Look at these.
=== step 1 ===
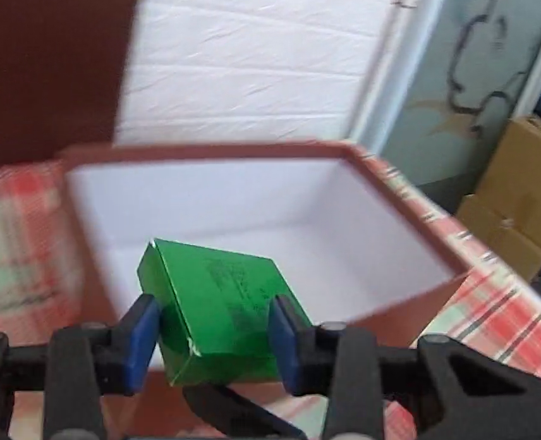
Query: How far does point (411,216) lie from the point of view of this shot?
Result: 15.7 inches, roughly.
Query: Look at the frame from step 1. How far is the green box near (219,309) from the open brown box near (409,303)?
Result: Best guess: 8.1 inches.
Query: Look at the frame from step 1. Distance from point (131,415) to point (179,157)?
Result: They're about 7.9 inches apart.
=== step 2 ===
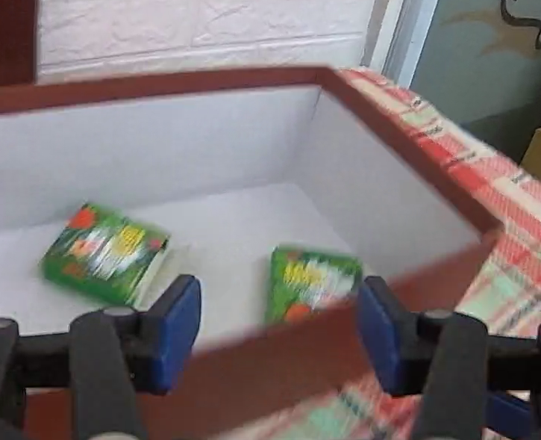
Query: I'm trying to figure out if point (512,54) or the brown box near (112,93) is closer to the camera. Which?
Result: The brown box near (112,93) is in front.
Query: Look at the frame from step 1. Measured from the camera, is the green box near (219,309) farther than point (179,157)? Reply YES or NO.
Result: NO
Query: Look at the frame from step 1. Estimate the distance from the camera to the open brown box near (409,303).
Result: It's 12.1 inches away.
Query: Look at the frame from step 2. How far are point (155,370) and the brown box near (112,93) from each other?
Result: It comes to 9.5 inches.
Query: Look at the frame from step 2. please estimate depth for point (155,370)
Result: 3.9 inches from the camera.
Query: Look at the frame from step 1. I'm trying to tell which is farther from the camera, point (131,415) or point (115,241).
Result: point (115,241)
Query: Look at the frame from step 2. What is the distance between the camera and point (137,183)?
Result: 14.1 inches, roughly.
